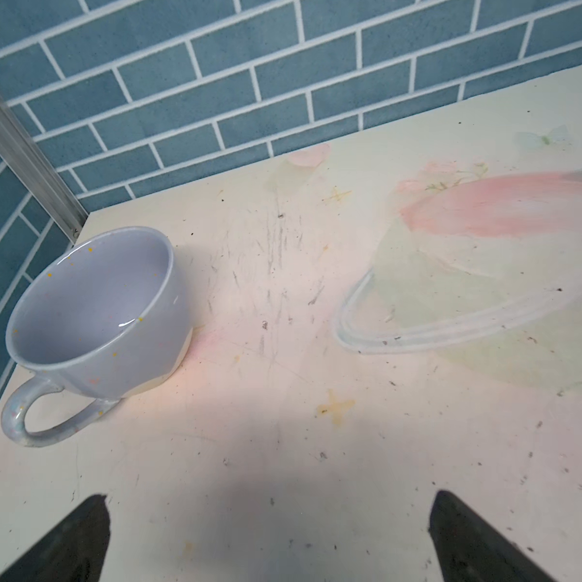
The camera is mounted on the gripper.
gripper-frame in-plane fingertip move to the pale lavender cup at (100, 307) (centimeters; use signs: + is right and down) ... (-14.1, 3.7)
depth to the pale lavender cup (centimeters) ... 26.9
